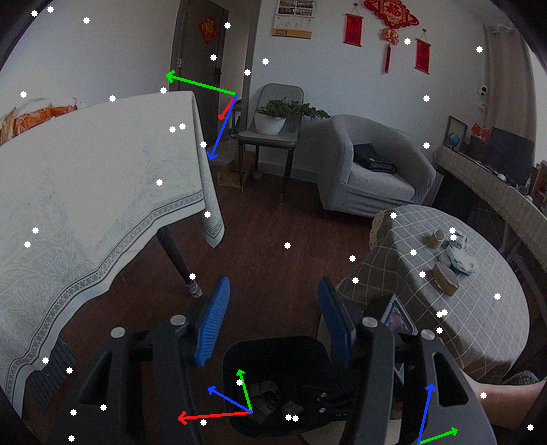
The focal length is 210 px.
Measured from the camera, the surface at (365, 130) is 139 cm away.
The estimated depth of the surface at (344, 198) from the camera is 119 cm.
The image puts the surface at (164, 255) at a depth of 94 cm.
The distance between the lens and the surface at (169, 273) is 86 cm.
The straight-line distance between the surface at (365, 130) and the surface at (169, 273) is 162 cm.
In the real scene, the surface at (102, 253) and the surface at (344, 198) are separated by 118 cm, point to point.
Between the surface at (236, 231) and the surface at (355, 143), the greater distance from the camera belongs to the surface at (355, 143).
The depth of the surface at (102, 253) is 25 cm.
